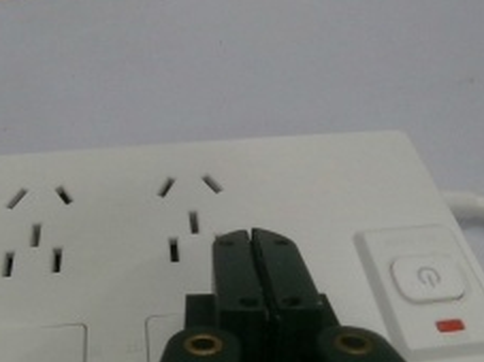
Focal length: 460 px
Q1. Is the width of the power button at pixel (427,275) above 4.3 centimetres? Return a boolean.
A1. False

